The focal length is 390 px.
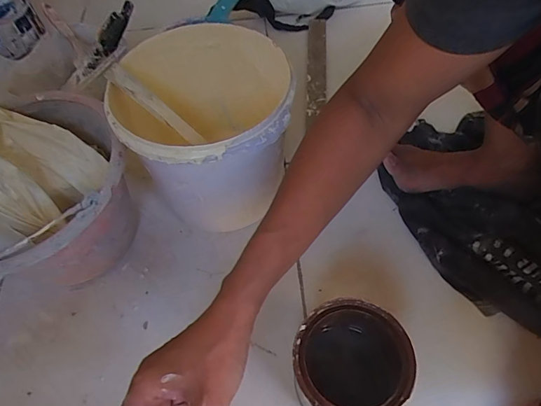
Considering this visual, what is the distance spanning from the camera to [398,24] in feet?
0.961

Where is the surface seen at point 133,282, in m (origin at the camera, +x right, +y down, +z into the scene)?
(-0.182, 0.105, 0.518)

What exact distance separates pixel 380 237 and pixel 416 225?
5.0 centimetres

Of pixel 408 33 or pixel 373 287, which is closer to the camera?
pixel 408 33

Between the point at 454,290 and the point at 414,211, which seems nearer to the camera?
the point at 454,290

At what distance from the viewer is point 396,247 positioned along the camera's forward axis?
527mm

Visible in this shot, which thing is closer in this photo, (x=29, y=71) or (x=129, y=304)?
(x=129, y=304)

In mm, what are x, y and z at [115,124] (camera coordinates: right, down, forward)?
(-163, -82, 409)

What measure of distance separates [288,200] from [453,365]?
29.6 centimetres

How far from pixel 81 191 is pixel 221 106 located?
0.231 metres

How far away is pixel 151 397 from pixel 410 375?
20.9 centimetres

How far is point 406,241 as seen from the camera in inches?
20.88

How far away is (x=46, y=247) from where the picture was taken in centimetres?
37.5

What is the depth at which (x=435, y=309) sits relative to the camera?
47.6cm

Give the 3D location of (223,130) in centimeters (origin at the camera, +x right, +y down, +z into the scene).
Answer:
(-7.6, -11.8, 63.4)

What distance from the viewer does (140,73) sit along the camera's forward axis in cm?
48.9

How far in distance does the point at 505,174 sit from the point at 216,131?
0.414 meters

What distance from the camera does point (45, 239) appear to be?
1.230 ft

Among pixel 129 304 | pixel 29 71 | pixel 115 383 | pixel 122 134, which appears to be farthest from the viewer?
pixel 29 71

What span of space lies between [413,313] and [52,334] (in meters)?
0.450

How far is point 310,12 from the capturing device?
0.805 metres

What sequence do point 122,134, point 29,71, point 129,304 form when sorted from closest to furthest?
point 122,134, point 129,304, point 29,71

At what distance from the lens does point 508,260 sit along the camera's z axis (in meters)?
0.478
